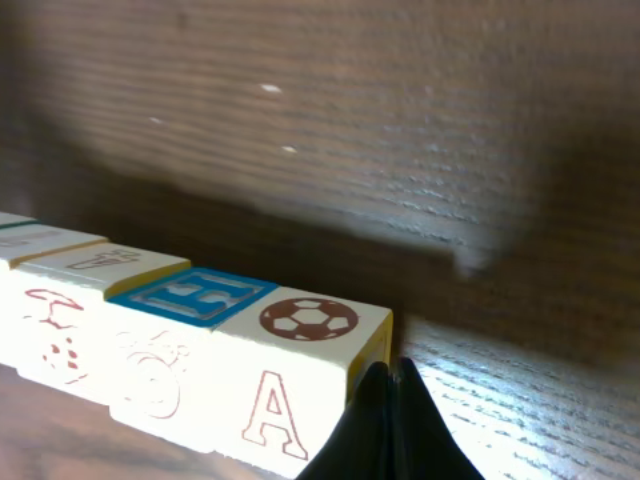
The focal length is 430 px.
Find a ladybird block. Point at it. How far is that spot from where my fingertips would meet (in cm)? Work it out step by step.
Where the fingertips would meet: at (377, 397), depth ≈ 9.5 cm
Ladybird block: at (64, 282), depth ≈ 10.0 cm
Forward = object depth - fingertip depth = 10.0 - 9.5 = 0.5 cm
Right of the fingertips ≈ -7.3 cm
Down from the fingertips ≈ -2.5 cm
Straight-line distance = √(forward² + right² + down²) = √(0.5² + (-7.3)² + (-2.5)²) = 7.7 cm
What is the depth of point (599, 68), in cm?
9.2
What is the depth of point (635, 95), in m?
0.090
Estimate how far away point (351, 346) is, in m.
0.089
